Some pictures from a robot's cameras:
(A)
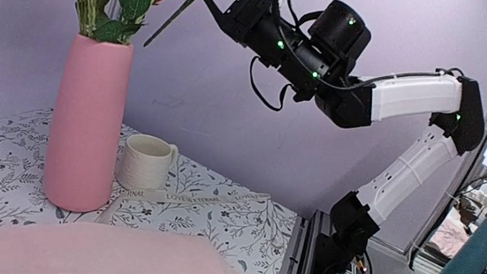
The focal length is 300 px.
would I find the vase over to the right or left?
Left
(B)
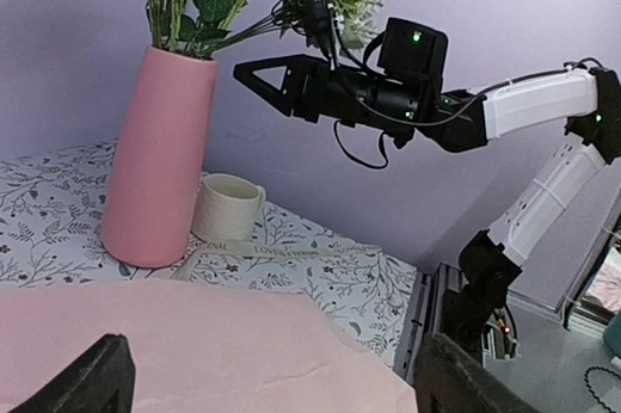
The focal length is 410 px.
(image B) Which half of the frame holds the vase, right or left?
Left
